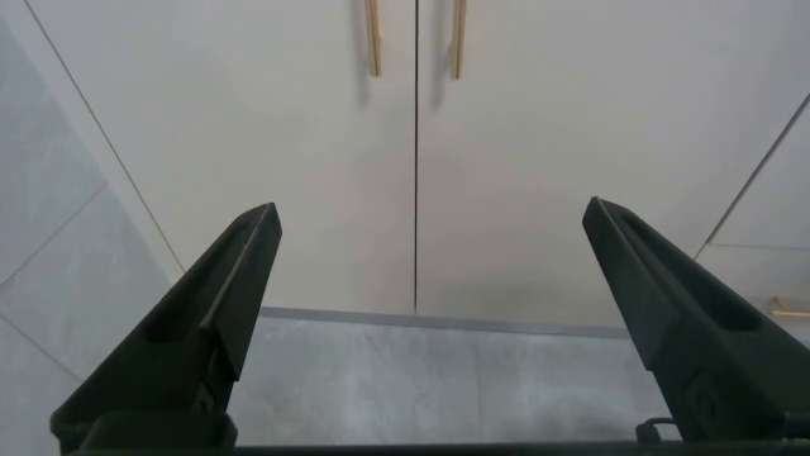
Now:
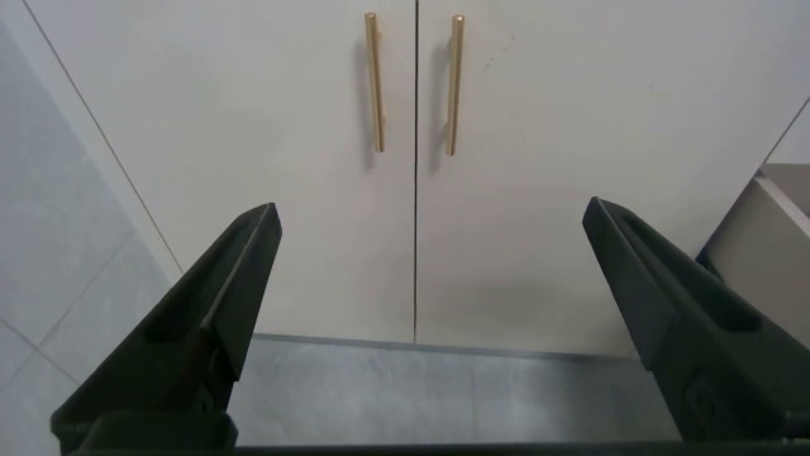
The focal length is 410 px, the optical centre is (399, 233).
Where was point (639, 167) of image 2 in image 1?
[668, 97]
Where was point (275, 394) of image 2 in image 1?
[265, 371]
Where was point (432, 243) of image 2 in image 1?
[434, 195]
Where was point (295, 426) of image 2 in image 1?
[286, 404]
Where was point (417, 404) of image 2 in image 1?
[417, 382]
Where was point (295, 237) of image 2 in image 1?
[283, 189]
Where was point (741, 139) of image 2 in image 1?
[787, 59]
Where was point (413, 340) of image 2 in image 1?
[413, 311]
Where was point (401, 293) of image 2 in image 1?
[400, 255]
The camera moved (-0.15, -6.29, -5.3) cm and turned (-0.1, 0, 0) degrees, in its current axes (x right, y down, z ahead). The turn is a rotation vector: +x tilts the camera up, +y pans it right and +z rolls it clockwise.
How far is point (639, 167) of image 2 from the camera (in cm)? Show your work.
Same point in image 1: (668, 97)
Lens distortion: small
With the camera's turn undone = (668, 97) rotated by (0.1, 0, 0) degrees = (668, 96)
Shift in y = 96 - 167 = -71 px
Pixels from centre = 96 - 233 = -137 px
Depth = (focal length * move down - pixels from centre * move ahead) / shift = (410 * (-6.29) - (-137) * (-5.3)) / (-71) = (-2578.9 - 726.1) / (-71) = -3305 / (-71) = 46.5 cm
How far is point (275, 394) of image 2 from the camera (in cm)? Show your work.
Same point in image 1: (265, 371)
Lens distortion: small
With the camera's turn undone = (265, 371) rotated by (0.1, 0, 0) degrees = (265, 370)
Shift in y = 370 - 394 = -24 px
Pixels from centre = 370 - 233 = 137 px
Depth = (focal length * move down - pixels from centre * move ahead) / shift = (410 * (-6.29) - 137 * (-5.3)) / (-24) = (-2578.9 - (-726.1)) / (-24) = -1852.8 / (-24) = 77.2 cm
